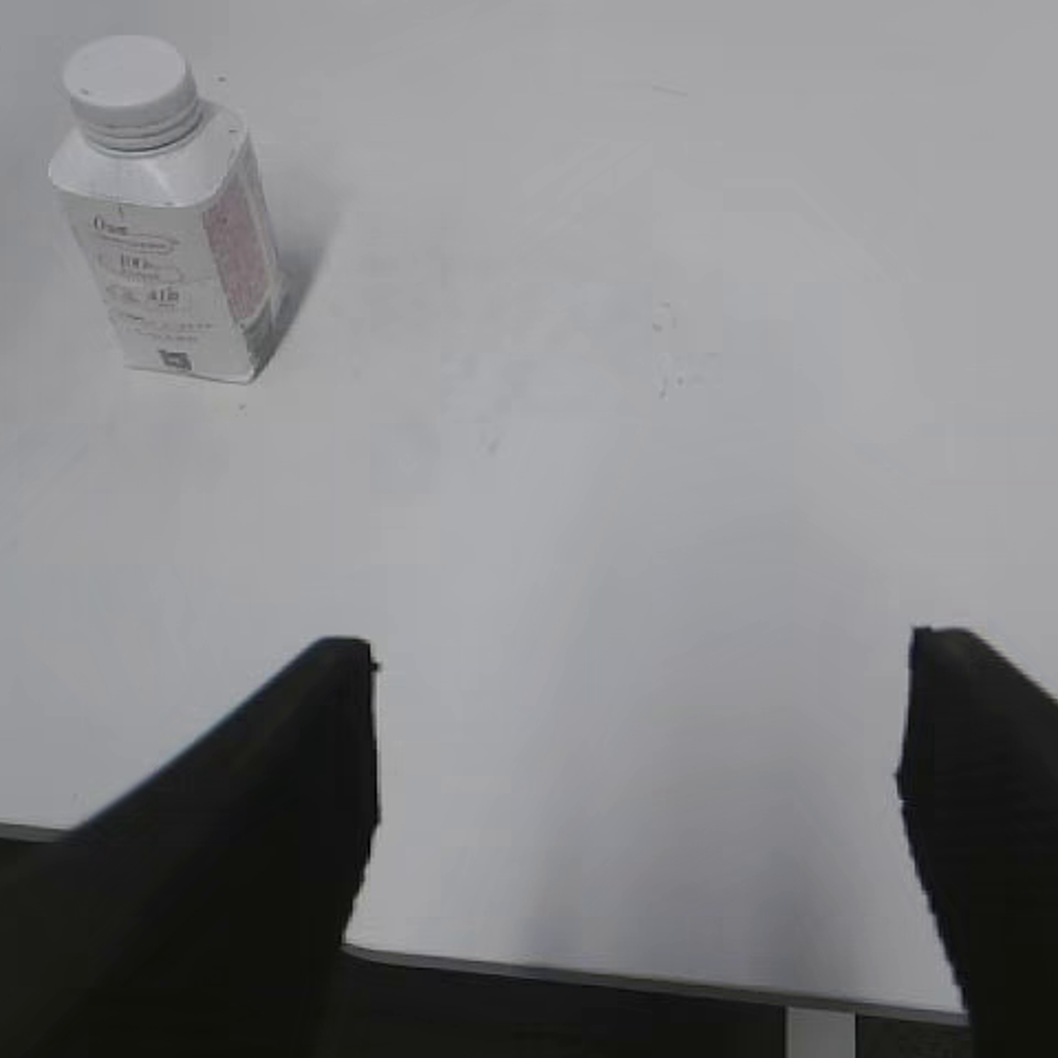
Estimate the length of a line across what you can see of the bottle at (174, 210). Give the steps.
Physical span ≈ 6.7 cm
Edges: (77, 243), (261, 182)
Apparent span = √((261 − 77)² + (243 − 182)²) = 194 px
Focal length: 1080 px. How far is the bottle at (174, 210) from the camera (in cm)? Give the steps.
Distance from the camera = focal length × physical span ÷ apparent span = 1080 × 6.7 ÷ 194 = 37.3 cm
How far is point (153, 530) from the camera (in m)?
0.403
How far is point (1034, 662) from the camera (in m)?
0.399
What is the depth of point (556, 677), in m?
0.380
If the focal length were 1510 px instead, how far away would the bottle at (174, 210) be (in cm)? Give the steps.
Distance from the camera = focal length × physical span ÷ apparent span = 1510 × 6.7 ÷ 194 = 52.1 cm
